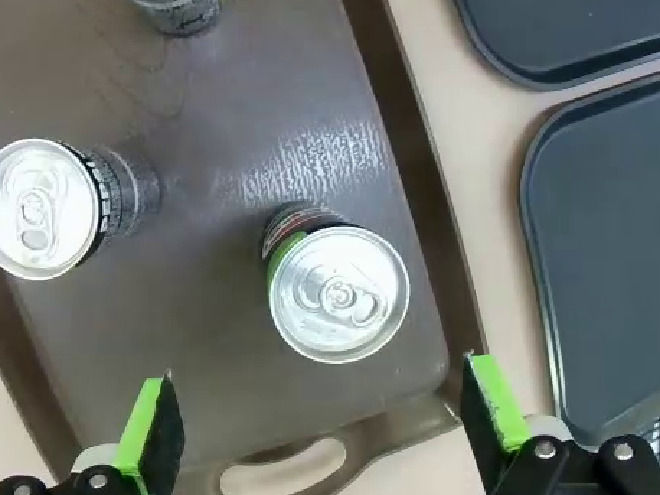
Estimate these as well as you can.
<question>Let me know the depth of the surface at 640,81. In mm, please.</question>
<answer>323 millimeters</answer>
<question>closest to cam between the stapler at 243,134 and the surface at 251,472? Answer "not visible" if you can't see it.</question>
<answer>not visible</answer>
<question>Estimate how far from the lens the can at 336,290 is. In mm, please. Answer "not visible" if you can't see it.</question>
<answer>189 millimeters</answer>
